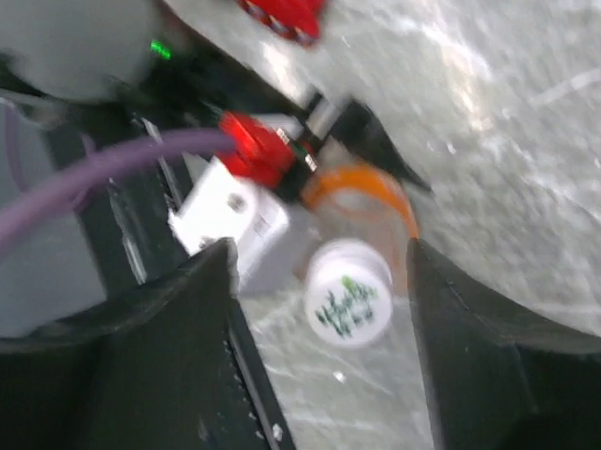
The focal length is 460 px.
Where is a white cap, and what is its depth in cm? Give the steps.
Position in the image: (349, 277)
Endpoints: (348, 239), (348, 347)
Apparent size = 347 − 239 = 108 px
Real size ≈ 3.7 cm
Distance from the camera = focal length × real size ÷ apparent size = 460 × 3.7 ÷ 108 = 15.8 cm
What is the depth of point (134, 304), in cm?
9.0
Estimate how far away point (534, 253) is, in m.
0.397
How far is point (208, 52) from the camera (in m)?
0.235
